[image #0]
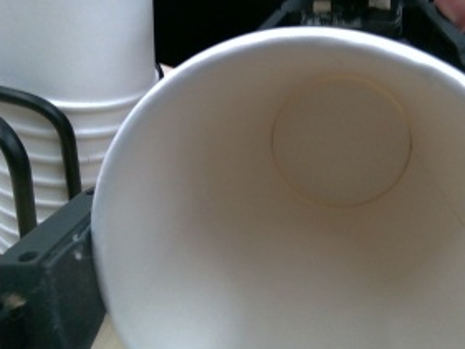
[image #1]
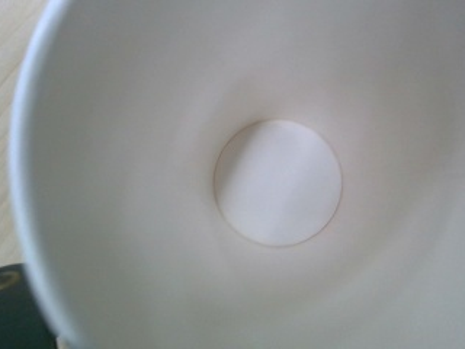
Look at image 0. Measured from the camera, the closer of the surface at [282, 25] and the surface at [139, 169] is the surface at [139, 169].
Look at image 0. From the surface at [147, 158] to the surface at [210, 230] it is 3.2 centimetres.
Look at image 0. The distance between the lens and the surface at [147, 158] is 7.4 centimetres.
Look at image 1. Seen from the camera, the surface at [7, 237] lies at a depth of 15.9 centimetres.
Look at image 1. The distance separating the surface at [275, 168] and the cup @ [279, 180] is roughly 0.7 centimetres.
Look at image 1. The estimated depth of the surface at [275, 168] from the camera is 14.9 centimetres.
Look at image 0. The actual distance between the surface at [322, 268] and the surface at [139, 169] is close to 6.5 centimetres.
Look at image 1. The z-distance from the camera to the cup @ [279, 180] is 14.9 centimetres.
